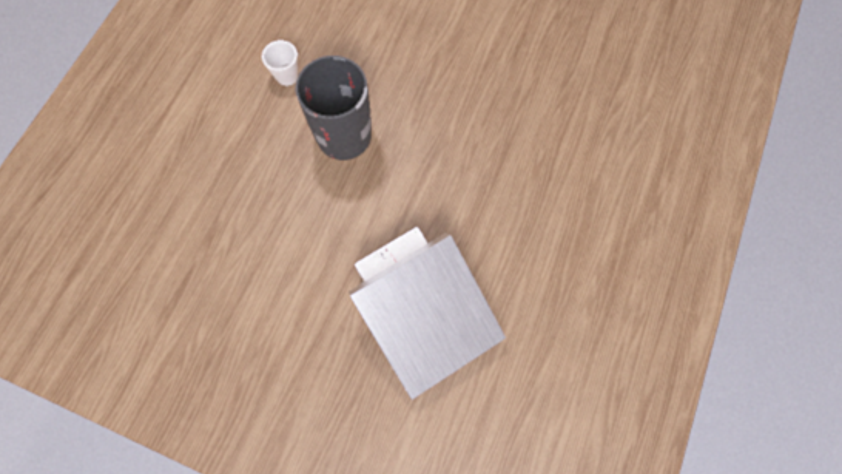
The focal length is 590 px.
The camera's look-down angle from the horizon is 73°.
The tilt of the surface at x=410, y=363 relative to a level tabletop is 27°.
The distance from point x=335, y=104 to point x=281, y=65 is 10.9 centimeters.
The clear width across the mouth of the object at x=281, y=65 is 4.2 centimeters.
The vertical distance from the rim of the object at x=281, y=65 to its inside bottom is 4.4 centimeters.
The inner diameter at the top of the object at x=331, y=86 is 7.9 centimeters.
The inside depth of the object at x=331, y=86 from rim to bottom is 12.4 centimeters.
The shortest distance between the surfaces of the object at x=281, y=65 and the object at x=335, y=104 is 6.2 centimeters.
